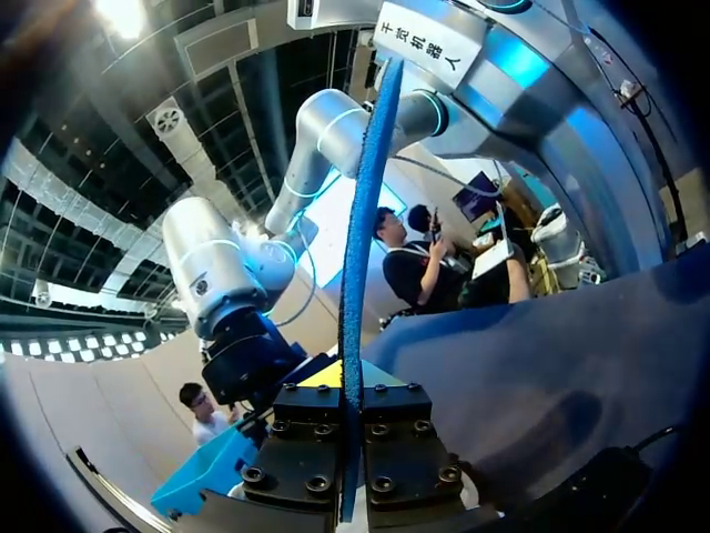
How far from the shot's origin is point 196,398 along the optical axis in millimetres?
1226

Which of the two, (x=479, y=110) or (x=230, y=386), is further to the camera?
(x=479, y=110)

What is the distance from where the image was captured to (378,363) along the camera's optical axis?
68.9 centimetres

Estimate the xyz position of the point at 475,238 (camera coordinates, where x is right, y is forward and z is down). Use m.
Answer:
(1.397, 2.410, -0.384)

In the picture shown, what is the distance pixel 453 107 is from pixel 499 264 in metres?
0.855

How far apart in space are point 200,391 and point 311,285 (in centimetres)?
145.4

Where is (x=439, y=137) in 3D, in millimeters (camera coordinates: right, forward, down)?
(220, 495, -341)

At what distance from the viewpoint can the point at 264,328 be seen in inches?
7.99

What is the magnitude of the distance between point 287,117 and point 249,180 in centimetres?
181.9

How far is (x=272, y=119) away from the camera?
388.7 centimetres

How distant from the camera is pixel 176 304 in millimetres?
5219

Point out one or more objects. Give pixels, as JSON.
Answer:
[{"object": "insole", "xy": [357, 257]}]

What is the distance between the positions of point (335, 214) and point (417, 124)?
1547 mm

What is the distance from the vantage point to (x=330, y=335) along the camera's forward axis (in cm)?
226.6

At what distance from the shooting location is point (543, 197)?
1536 mm

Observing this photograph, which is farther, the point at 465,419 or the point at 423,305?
the point at 423,305

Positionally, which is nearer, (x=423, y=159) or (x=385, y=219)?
(x=385, y=219)

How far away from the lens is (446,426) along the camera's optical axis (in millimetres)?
251
